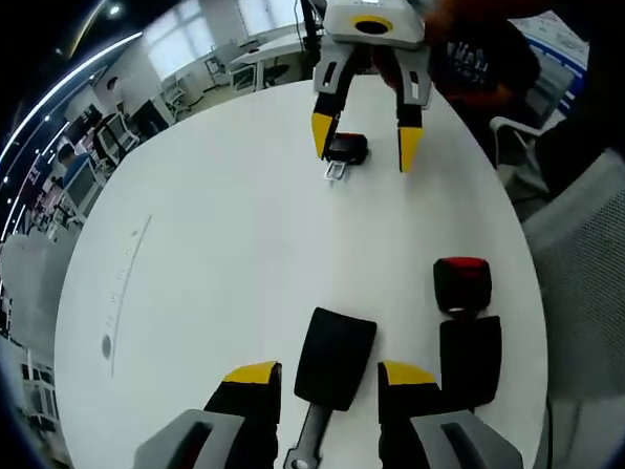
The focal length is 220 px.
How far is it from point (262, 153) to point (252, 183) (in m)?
0.065

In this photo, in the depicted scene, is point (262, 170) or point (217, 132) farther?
point (217, 132)

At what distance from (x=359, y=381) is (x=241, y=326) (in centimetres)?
11.9

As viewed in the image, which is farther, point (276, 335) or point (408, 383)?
point (276, 335)

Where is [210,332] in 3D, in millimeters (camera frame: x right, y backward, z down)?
(-106, -194, 97)

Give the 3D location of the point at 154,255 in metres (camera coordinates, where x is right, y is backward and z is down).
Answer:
(-0.236, -0.269, 0.025)

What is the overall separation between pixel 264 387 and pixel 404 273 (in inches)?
6.22

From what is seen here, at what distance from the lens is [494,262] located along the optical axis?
168 millimetres

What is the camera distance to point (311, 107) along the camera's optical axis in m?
0.388

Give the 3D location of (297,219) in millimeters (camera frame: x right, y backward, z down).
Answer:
(-17, -242, -16)

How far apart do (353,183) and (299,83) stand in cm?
43.5

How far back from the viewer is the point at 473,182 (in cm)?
22.4

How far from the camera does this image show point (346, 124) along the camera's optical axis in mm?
329

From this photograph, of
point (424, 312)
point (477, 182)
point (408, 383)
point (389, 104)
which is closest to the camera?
point (408, 383)

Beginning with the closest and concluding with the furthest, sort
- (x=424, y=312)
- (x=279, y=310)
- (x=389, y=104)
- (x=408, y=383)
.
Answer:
(x=408, y=383) < (x=424, y=312) < (x=279, y=310) < (x=389, y=104)

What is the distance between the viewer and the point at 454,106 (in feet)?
1.810

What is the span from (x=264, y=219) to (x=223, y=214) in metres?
0.065

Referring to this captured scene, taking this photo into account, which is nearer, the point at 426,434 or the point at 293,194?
the point at 426,434

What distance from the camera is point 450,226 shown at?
201 millimetres

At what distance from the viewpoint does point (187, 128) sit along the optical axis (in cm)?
51.6

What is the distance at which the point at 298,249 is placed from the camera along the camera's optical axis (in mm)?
223

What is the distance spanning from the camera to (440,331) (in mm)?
140

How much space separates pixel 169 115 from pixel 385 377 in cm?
415.4
